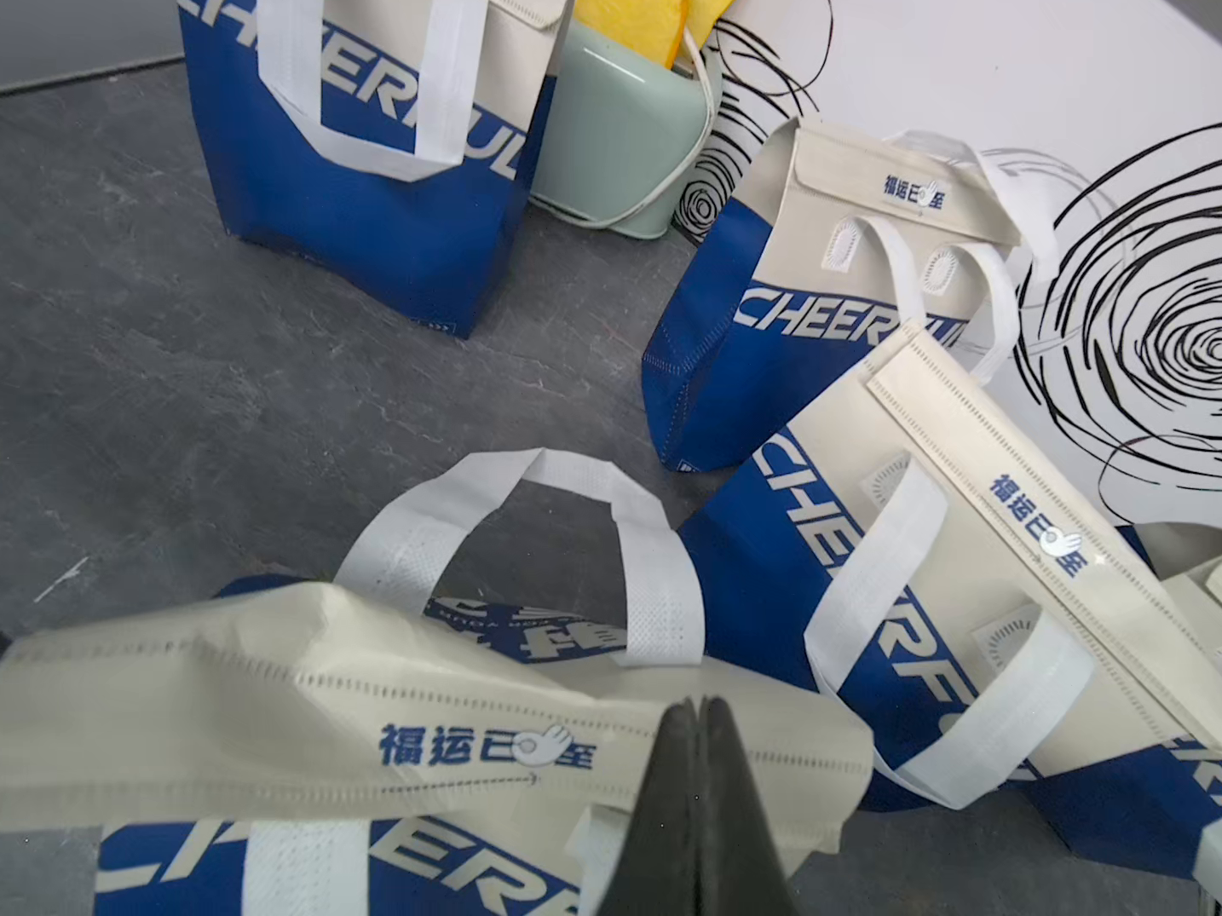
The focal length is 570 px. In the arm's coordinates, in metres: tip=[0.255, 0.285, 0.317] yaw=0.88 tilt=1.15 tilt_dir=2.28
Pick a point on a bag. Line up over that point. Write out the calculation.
Bag: pixel (367, 168)
Spot straight below the gripper: (607, 775)
Error right in the image ≈ -0.144 m
Error up in the image ≈ 0.259 m
Image right, in the arm's axes = (cos(yaw), sin(yaw)) = (cos(0.88), sin(0.88)) = (0.637, 0.771)
Image up, in the arm's axes = (-sin(yaw), cos(yaw)) = (-0.771, 0.637)
Move = error right · image right + error up · image up = -0.144 · (0.637, 0.771) + 0.259 · (-0.771, 0.637) = (-0.291, 0.054) m
Goal = tip + move = (0.255, 0.285) + (-0.291, 0.054) = (-0.036, 0.339) m
Distance to move = √((-0.291)² + 0.054²) = 0.296 m
Lined up already (within 0.02 m)? 0.296 ≥ 0.02, so no
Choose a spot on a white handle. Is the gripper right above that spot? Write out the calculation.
White handle: pixel (452, 61)
Spot straight below the gripper: (607, 775)
Error right in the image ≈ -0.108 m
Error up in the image ≈ 0.279 m
Image right, in the arm's axes = (cos(yaw), sin(yaw)) = (cos(0.88), sin(0.88)) = (0.637, 0.771)
Image up, in the arm's axes = (-sin(yaw), cos(yaw)) = (-0.771, 0.637)
Move = error right · image right + error up · image up = -0.108 · (0.637, 0.771) + 0.279 · (-0.771, 0.637) = (-0.284, 0.094) m
Goal = tip + move = (0.255, 0.285) + (-0.284, 0.094) = (-0.029, 0.379) m
Distance to move = √((-0.284)² + 0.094²) = 0.299 m
Lined up (within 0.02 m)? 0.299 ≥ 0.02, so no
